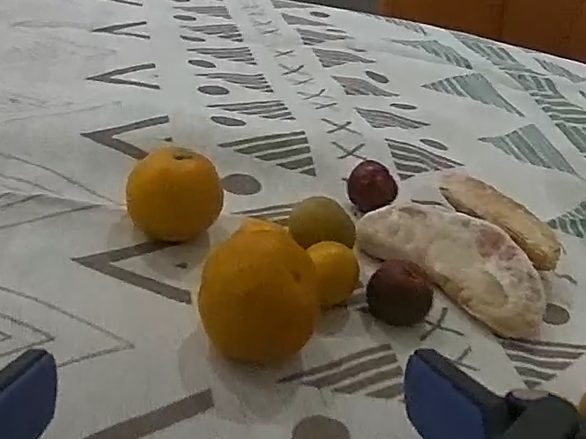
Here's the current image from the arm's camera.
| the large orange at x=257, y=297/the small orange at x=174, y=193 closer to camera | the large orange |
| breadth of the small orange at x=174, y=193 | 4 cm |
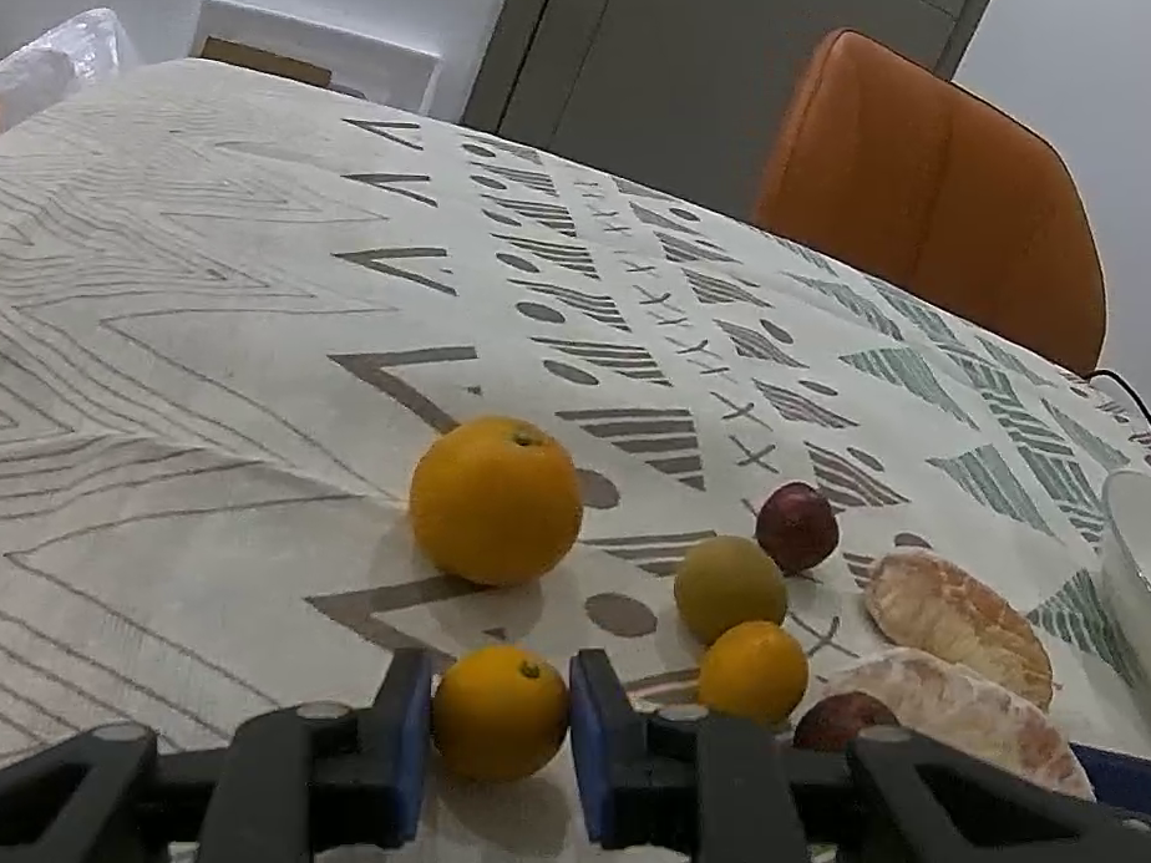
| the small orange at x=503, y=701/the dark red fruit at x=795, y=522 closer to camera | the small orange |
